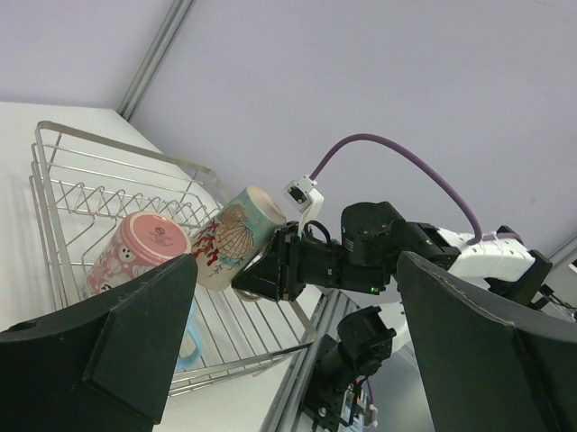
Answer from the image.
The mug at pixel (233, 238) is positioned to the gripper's left.
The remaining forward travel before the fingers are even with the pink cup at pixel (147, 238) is 0.146 m.
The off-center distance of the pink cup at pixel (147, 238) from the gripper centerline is 0.162 m to the left.
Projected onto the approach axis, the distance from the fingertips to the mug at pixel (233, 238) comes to 0.190 m.
